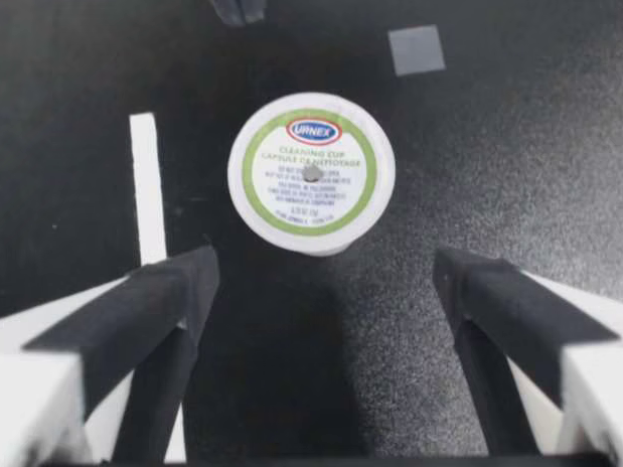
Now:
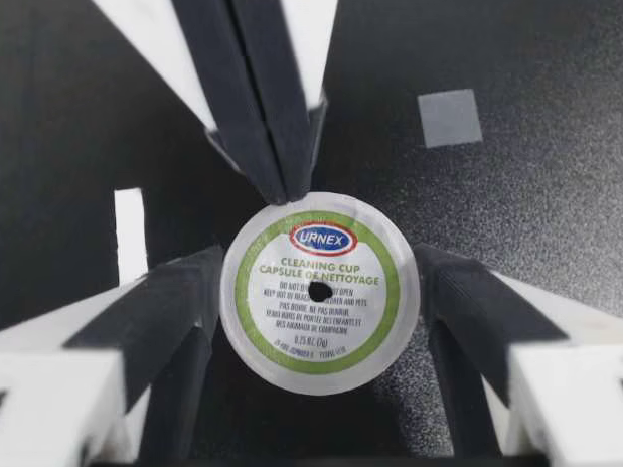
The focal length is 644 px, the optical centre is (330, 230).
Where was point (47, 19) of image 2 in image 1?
out of view
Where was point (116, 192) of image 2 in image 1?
[131, 117]
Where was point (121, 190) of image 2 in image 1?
[135, 115]
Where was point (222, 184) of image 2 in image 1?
[223, 108]
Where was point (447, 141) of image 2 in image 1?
[415, 69]
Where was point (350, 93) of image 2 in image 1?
[331, 31]
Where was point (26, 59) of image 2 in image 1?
[52, 8]
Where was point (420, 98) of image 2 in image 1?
[390, 34]
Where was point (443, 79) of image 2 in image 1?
[410, 18]
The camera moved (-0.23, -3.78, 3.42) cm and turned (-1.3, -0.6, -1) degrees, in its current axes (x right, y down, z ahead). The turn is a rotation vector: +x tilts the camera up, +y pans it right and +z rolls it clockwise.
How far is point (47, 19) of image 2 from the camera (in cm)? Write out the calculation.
Same point in image 1: out of view, so can't triangulate
Depth by eye ≈ 22.4 cm
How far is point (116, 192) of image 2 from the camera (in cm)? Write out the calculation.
Same point in image 1: (131, 117)
Lens distortion: small
Without the rotation = (131, 117) rotated by (1.3, 0.6, 1) degrees = (140, 99)
Disparity in y = 99 − 192 = -93 px
Pixels from centre = 99 − 230 = -131 px
Depth = (focal length × move down − pixels from centre × move ahead) ÷ disparity = (644 × (-3.78) − (-131) × 3.42) ÷ (-93) = (-2434.32 − (-448.02)) ÷ (-93) = -1986.3 ÷ (-93) = 21.4 cm
